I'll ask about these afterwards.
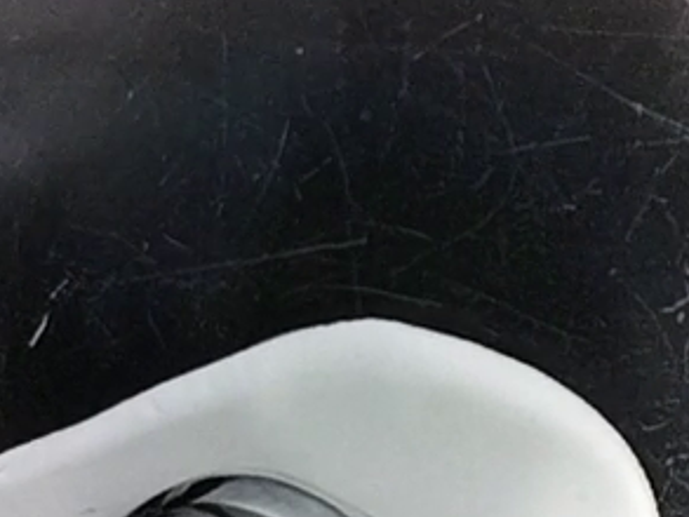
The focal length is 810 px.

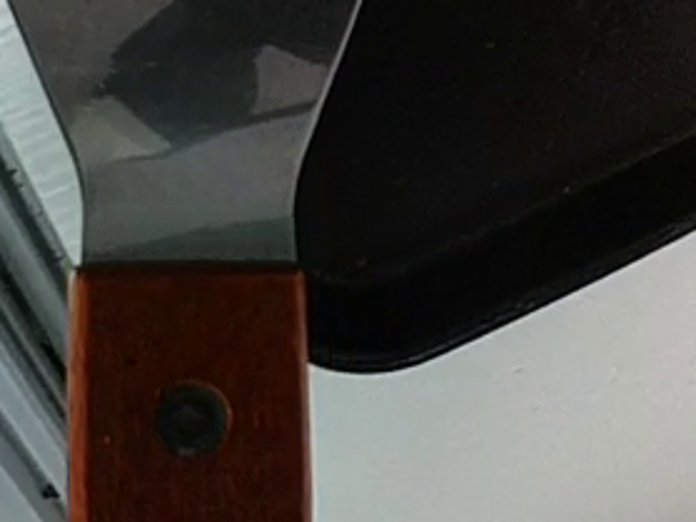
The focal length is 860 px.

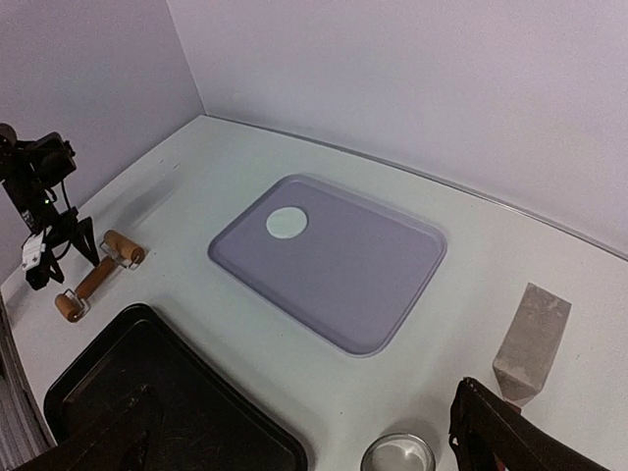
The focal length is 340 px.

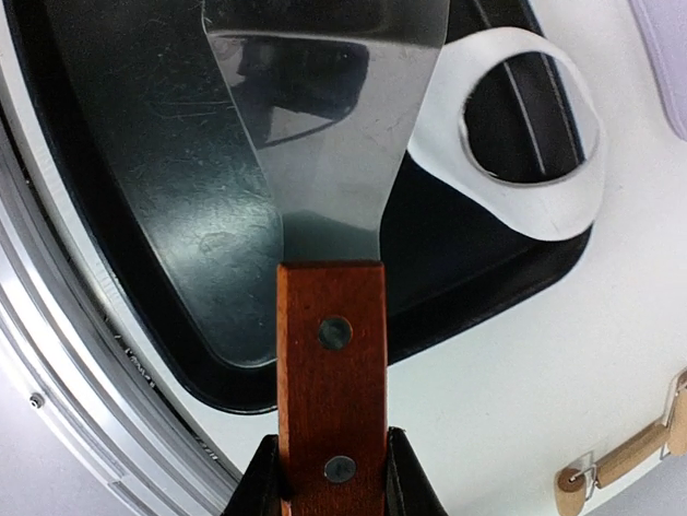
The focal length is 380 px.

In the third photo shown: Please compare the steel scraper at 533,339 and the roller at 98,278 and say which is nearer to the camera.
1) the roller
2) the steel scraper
2
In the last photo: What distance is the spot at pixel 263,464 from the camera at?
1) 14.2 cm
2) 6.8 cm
2
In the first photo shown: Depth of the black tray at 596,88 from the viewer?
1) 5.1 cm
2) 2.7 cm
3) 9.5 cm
3
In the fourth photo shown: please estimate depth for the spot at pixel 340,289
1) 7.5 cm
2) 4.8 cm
1
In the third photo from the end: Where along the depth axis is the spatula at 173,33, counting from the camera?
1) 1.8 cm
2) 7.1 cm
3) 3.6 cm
2
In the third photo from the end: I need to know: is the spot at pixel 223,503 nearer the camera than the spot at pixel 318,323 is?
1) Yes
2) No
1
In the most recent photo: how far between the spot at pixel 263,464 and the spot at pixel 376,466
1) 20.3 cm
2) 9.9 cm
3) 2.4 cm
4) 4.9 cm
3
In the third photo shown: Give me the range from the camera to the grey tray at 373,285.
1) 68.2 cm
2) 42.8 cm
2
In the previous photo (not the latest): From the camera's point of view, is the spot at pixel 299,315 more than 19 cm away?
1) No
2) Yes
2
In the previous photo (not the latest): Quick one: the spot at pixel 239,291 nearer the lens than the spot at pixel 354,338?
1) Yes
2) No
2
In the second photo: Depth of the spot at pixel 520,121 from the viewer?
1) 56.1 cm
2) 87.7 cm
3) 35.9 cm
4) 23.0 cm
4
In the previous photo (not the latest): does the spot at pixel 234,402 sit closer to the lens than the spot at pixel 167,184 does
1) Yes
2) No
1
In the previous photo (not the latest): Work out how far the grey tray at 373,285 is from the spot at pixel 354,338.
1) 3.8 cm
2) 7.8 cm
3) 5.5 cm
2
